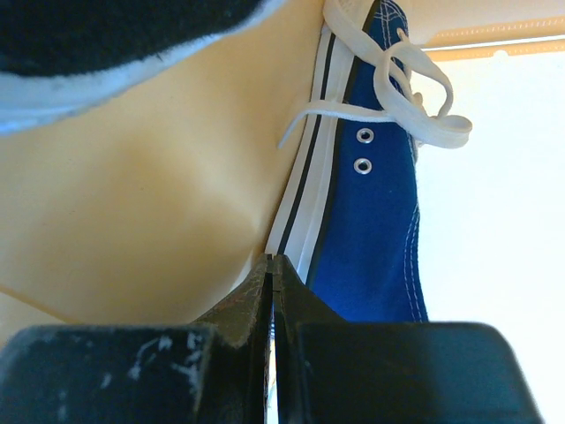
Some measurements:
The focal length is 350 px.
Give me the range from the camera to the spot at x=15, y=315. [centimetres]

7.1 centimetres.

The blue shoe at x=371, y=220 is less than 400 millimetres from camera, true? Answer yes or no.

Yes.

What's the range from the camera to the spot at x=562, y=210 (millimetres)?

383 millimetres.

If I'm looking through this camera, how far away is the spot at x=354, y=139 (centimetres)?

18.0 centimetres.

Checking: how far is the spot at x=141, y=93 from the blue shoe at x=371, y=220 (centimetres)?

11.0 centimetres.

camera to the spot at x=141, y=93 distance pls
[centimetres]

9.6 centimetres.

